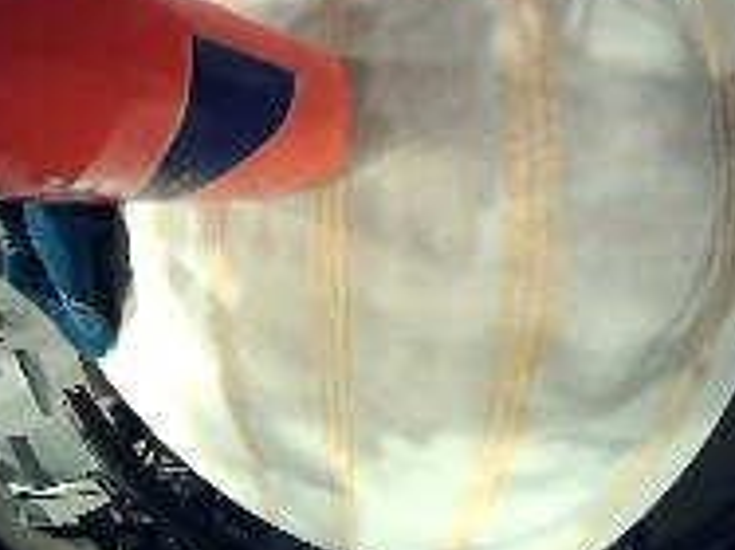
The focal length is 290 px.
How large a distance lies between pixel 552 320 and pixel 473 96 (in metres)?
0.076

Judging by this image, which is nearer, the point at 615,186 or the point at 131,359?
the point at 615,186

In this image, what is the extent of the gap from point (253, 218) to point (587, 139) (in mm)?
130

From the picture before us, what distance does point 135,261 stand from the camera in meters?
0.190

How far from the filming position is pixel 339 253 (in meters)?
0.114

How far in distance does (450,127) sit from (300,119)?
4.7cm

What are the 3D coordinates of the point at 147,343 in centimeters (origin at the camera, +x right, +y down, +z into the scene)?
(-16.7, 6.9, 21.2)

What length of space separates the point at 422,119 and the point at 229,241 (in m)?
0.105

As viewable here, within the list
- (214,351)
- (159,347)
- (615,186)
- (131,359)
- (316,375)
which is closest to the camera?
(615,186)

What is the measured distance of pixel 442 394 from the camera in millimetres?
116

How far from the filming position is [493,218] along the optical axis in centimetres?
8.8

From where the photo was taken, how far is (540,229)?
0.084 meters

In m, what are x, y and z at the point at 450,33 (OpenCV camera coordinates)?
(0.028, -0.074, 0.072)

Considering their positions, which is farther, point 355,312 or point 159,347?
point 159,347

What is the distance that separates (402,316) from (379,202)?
42 millimetres

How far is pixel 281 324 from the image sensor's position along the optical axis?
0.452 ft

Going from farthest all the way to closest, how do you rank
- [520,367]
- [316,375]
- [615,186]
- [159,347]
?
[159,347], [316,375], [520,367], [615,186]

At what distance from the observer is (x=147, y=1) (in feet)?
0.067

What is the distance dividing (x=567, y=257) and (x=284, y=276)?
0.345 feet

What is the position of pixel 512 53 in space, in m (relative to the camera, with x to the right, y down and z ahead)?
(0.047, -0.063, 0.068)

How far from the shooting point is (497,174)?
0.083 m

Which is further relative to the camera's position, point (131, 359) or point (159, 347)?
point (131, 359)

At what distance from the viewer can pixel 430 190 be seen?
9.3 centimetres
